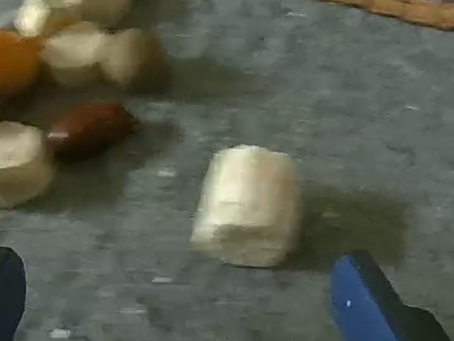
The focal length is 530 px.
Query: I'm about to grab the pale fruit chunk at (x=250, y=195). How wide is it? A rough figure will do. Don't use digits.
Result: Three centimetres
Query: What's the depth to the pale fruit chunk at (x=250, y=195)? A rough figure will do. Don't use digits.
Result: Fifteen centimetres
